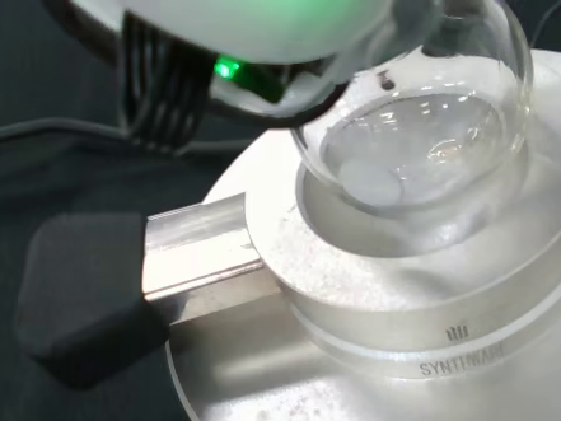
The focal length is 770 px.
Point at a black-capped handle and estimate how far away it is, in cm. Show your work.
Pixel: (87, 323)
Edge pixels: (16, 313), (141, 288)
Apparent span = √((141 − 16)² + (313 − 288)²) = 127 px
Actual span ≈ 2.9 cm
Depth = focal length × actual span / apparent span = 770 × 2.9 / 127 = 17.6 cm
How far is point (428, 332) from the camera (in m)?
0.157
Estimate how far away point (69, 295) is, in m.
0.179
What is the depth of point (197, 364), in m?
0.187
